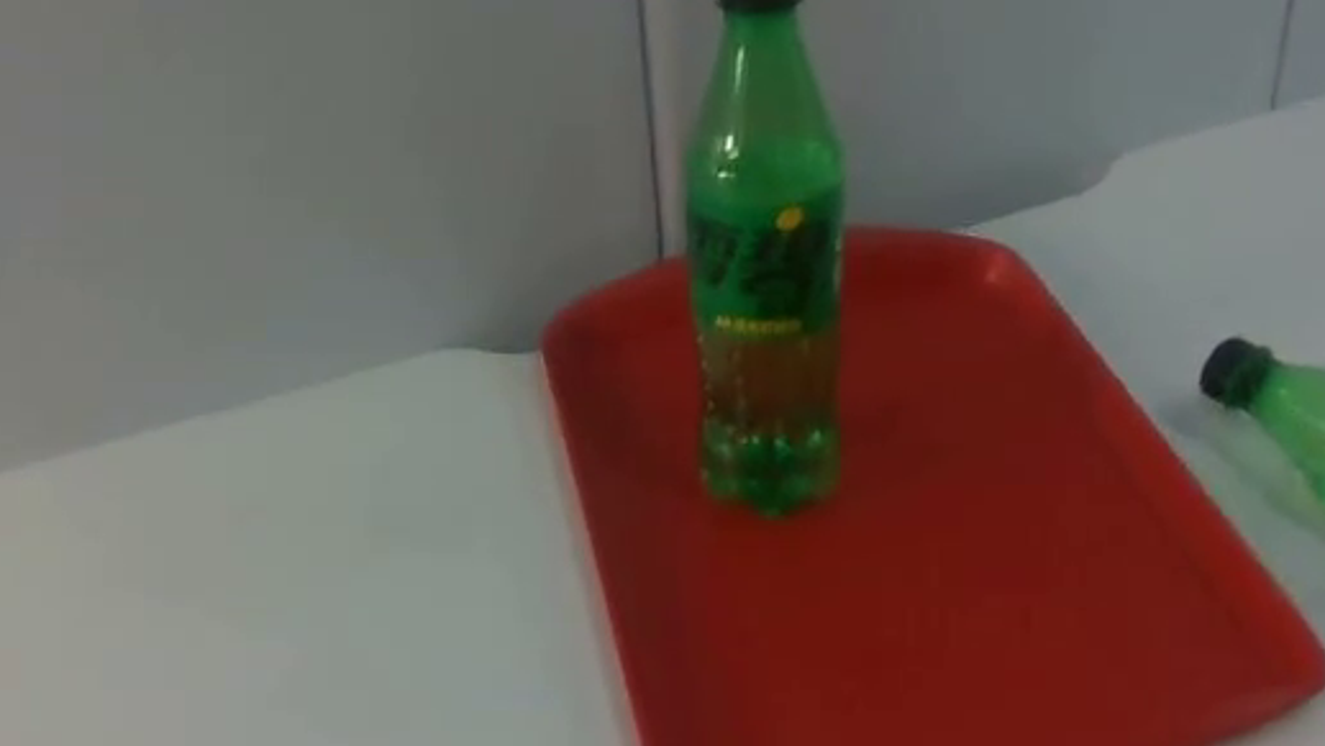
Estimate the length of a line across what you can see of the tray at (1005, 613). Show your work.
Physical span ≈ 25.7 cm
Edges: (604, 591), (1167, 446)
Span in pixels = √((1167 - 604)² + (591 - 446)²) = 581 px
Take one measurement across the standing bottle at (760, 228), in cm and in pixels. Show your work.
Physical span ≈ 6.0 cm
Edges: (687, 227), (841, 230)
Span in pixels = √((841 - 687)² + (230 - 227)²) = 154 px
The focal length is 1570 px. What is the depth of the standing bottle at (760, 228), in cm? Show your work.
Distance from the camera = focal length × physical span / span in pixels = 1570 × 6.0 / 154 = 61.2 cm
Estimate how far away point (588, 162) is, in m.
0.790
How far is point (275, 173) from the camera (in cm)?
73.3
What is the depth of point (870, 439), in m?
0.726
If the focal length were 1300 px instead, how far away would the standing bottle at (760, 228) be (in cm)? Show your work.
Distance from the camera = focal length × physical span / span in pixels = 1300 × 6.0 / 154 = 50.6 cm
